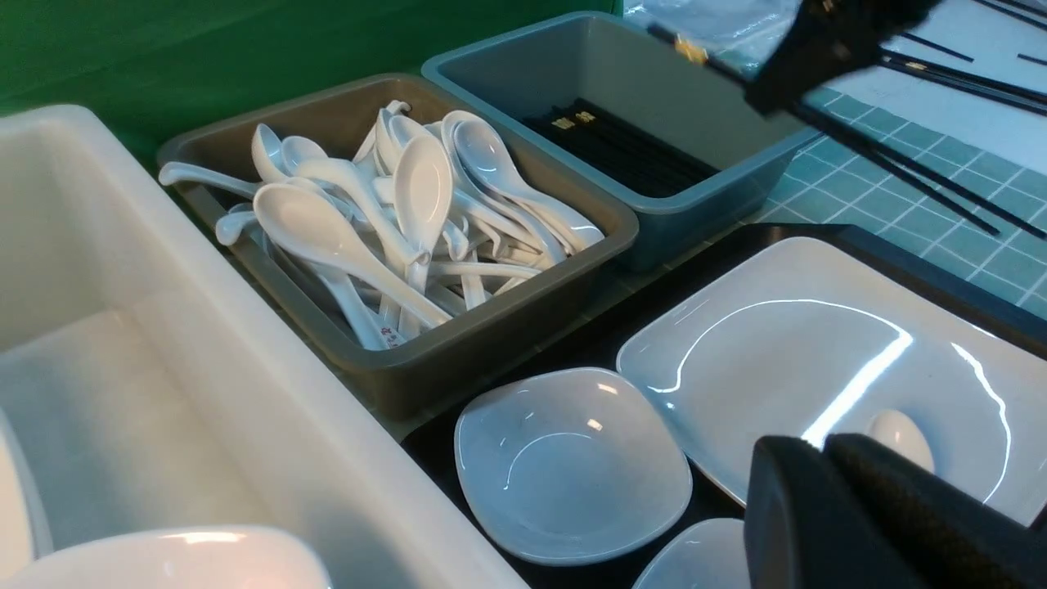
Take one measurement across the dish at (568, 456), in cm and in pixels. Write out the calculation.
True span ≈ 12.5 cm
Opposite edges: (468, 503), (669, 433)
Span in the image = √((669 - 468)² + (503 - 433)²) = 213 px
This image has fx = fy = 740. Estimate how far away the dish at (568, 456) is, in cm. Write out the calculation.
Depth = focal length × true span / span in the image = 740 × 12.5 / 213 = 43.4 cm
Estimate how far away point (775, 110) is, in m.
0.408
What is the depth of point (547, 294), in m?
0.440
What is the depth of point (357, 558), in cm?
31.7
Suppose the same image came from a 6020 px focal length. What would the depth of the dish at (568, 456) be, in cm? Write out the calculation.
Depth = focal length × true span / span in the image = 6020 × 12.5 / 213 = 353.3 cm
